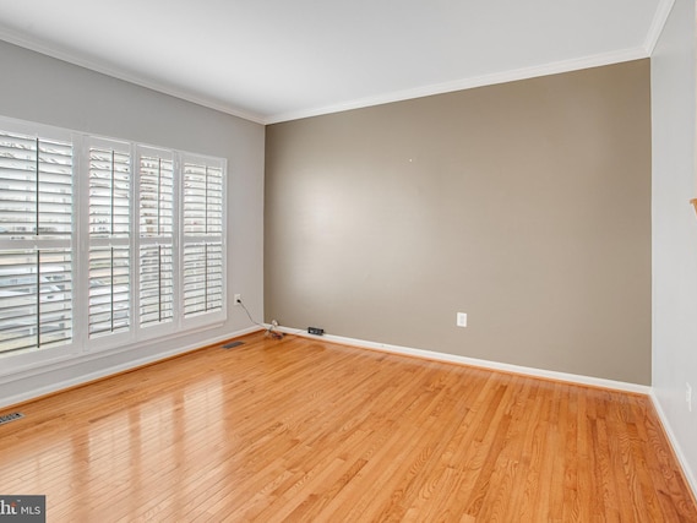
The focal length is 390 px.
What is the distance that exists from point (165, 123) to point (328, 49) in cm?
176

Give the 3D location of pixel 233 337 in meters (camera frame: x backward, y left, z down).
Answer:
(-4.42, 1.30, 0.86)

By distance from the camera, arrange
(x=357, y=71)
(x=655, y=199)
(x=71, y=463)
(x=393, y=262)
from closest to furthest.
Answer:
(x=71, y=463)
(x=655, y=199)
(x=357, y=71)
(x=393, y=262)

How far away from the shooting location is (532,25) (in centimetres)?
251

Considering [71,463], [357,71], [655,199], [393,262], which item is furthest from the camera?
[393,262]

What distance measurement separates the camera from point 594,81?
9.66 feet

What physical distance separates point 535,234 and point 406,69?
1.74 metres

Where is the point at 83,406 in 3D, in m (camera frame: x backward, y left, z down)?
(-2.75, 1.86, 1.01)

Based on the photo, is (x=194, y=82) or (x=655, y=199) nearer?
(x=655, y=199)

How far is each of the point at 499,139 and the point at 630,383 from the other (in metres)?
2.18

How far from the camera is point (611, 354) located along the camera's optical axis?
2950 millimetres

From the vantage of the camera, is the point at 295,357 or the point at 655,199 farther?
the point at 295,357

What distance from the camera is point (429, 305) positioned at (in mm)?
3732

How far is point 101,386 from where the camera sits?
3.10 m

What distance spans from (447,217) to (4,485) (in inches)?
135

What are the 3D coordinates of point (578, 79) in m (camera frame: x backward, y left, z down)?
(-3.00, -1.79, -1.42)

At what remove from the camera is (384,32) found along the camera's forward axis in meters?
2.60

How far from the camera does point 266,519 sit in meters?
1.65

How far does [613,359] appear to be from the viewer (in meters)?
2.95

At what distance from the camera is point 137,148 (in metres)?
3.40

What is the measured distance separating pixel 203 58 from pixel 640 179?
340 cm

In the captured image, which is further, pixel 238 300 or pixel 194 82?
pixel 238 300

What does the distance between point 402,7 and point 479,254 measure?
2022mm
